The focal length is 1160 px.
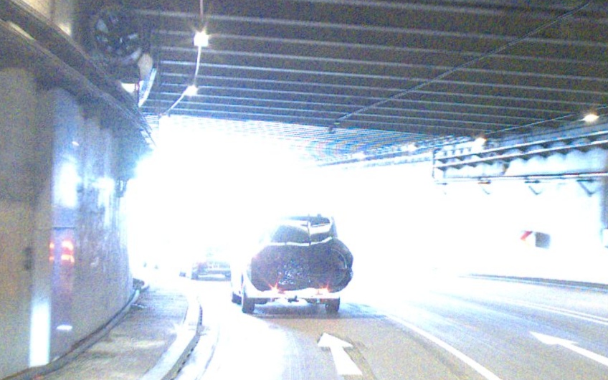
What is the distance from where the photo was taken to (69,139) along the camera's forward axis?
1276cm

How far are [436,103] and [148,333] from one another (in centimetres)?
1653

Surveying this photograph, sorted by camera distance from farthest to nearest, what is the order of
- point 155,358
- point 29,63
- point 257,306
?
point 257,306 → point 155,358 → point 29,63

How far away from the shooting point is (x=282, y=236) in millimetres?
20241

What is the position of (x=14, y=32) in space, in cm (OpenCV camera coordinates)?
(-259, -136, 1100)

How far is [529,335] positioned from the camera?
55.8 ft

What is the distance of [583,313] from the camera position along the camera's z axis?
21.4 metres

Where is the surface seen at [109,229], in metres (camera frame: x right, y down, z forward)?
(-2.82, 0.55, 17.44)

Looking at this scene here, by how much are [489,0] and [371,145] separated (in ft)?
104

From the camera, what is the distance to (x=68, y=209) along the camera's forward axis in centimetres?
1281

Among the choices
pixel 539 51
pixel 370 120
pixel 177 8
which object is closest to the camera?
pixel 177 8

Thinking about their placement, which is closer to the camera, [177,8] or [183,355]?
[183,355]

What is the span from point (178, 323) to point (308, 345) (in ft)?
11.1

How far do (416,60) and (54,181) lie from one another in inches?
545

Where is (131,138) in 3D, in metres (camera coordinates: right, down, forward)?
(-2.71, -0.77, 19.00)

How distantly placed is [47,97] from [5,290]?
2.14 metres

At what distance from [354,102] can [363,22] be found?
503 inches

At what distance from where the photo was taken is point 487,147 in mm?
42426

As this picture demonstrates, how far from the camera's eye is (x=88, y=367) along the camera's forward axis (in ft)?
41.2

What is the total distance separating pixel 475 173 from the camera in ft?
142

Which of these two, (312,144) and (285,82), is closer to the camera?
(285,82)

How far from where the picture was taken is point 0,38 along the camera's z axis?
9.22 meters

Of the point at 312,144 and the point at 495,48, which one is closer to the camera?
the point at 495,48
